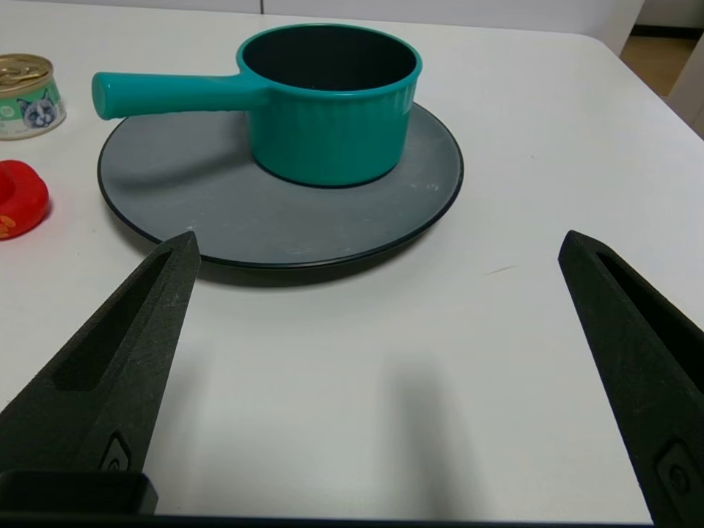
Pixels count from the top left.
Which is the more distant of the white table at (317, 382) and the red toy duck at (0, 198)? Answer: The red toy duck.
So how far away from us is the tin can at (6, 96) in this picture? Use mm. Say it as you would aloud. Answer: Three hundred seventeen millimetres.
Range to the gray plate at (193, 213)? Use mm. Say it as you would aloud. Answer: Two hundred sixty-eight millimetres.
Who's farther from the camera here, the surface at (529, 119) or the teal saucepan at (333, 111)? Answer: The surface at (529, 119).
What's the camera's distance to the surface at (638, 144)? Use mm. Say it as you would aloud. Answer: Three hundred ninety millimetres.
